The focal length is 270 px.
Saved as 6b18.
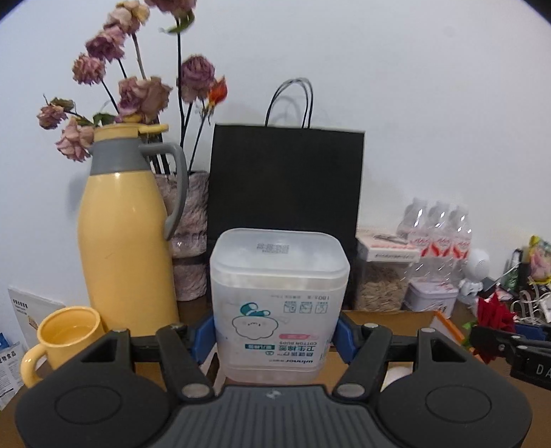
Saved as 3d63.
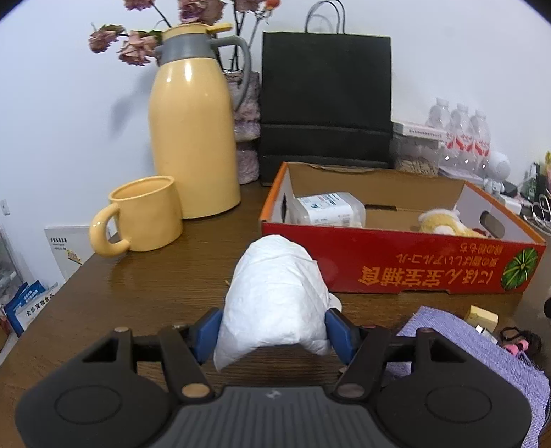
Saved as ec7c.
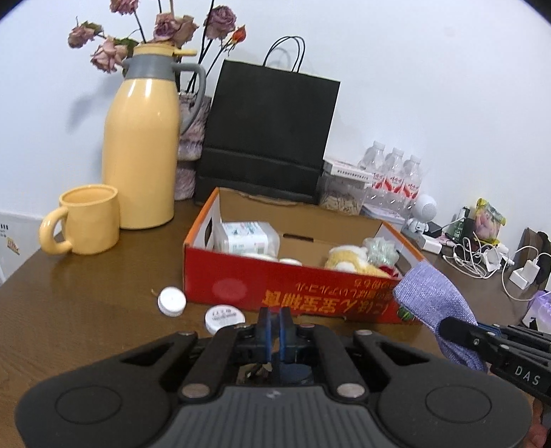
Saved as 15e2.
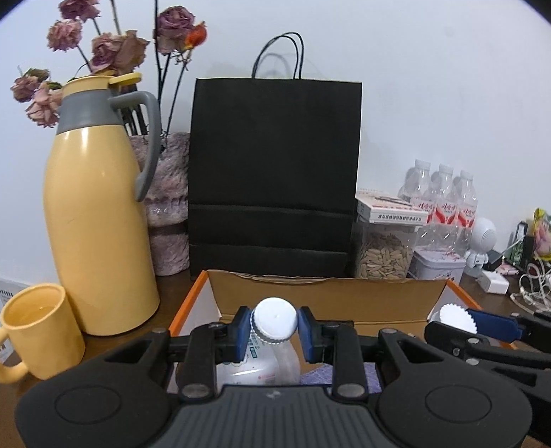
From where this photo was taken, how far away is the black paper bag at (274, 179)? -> roughly 14.9 inches
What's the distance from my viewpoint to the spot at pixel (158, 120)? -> roughly 9.8 inches
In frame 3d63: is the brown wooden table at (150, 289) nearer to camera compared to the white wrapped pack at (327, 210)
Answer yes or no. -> yes
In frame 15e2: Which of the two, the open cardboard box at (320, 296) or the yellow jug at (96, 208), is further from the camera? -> the open cardboard box
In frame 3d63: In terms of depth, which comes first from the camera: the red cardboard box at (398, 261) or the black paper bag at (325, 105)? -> the red cardboard box
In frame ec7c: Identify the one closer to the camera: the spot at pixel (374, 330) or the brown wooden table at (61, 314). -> the brown wooden table at (61, 314)
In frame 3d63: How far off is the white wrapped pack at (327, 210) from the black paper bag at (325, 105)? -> roughly 10.3 inches
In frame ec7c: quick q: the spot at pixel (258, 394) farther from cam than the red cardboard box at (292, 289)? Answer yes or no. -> no
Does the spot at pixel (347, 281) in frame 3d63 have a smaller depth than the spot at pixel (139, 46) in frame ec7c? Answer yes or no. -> yes
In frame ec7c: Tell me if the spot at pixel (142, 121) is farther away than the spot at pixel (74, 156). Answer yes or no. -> no
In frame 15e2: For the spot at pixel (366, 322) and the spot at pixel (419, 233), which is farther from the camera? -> the spot at pixel (419, 233)
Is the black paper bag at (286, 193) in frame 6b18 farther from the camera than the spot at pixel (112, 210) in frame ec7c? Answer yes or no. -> yes
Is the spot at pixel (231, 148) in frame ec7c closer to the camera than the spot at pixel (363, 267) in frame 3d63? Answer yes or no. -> no
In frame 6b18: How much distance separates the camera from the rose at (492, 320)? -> roughly 5.5 inches
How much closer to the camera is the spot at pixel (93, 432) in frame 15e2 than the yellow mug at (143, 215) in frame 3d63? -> 10.2 inches
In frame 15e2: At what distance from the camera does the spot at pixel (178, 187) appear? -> roughly 15.2 inches
